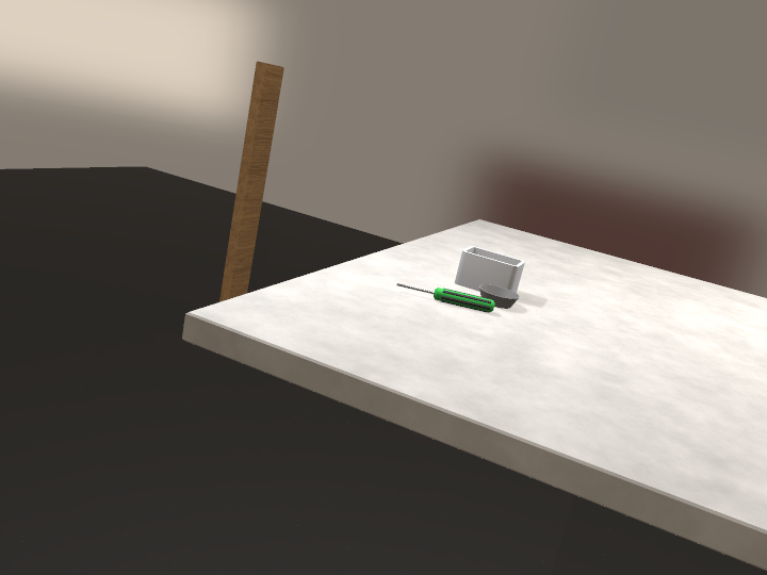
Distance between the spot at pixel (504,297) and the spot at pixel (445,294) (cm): 8.5
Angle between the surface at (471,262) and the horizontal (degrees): 90
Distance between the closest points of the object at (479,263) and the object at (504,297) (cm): 0.6
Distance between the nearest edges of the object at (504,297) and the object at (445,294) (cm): 2.1
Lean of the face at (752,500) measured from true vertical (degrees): 90
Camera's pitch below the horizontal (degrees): 16
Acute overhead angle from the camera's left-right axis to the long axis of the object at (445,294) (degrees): 6
